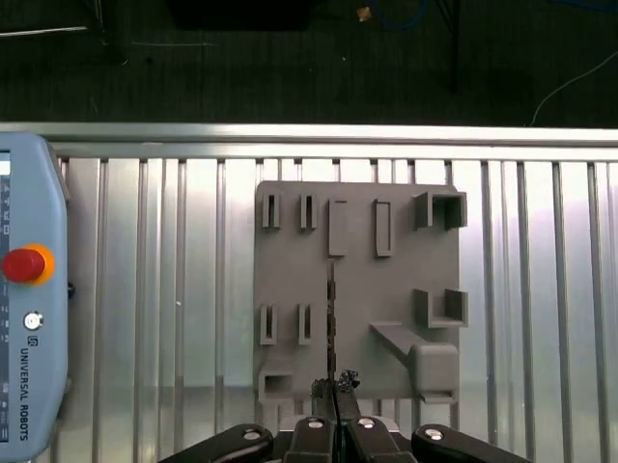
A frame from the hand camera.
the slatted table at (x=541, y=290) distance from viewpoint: 397 mm
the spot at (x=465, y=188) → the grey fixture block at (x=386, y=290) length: 137 mm
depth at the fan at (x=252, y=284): not found
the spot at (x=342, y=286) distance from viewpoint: 382 mm
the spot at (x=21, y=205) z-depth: 338 mm
